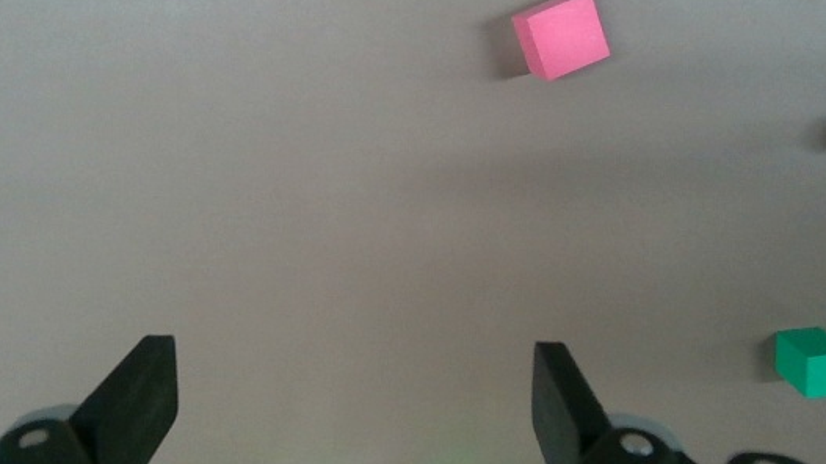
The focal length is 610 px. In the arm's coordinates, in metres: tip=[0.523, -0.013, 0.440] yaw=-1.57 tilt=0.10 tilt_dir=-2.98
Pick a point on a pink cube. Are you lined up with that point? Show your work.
Pink cube: at (561, 36)
Going straight down, the gripper lands at: (375, 125)
Gap right in the picture ≈ 0.165 m
Gap up in the picture ≈ 0.084 m
Picture right, in the arm's axes = (cos(yaw), sin(yaw)) = (cos(-1.57), sin(-1.57)) = (0.001, -1.000)
Picture up, in the arm's axes = (-sin(yaw), cos(yaw)) = (1.000, 0.001)
Move = gap right · picture right + gap up · picture up = 0.165 · (0.001, -1.000) + 0.084 · (1.000, 0.001) = (0.084, -0.165) m
Target = tip + move = (0.523, -0.013) + (0.084, -0.165) = (0.607, -0.178) m
Length of the move = √(0.084² + (-0.165)²) = 0.185 m
Lined up (within 0.02 m)? 0.185 ≥ 0.02, so no
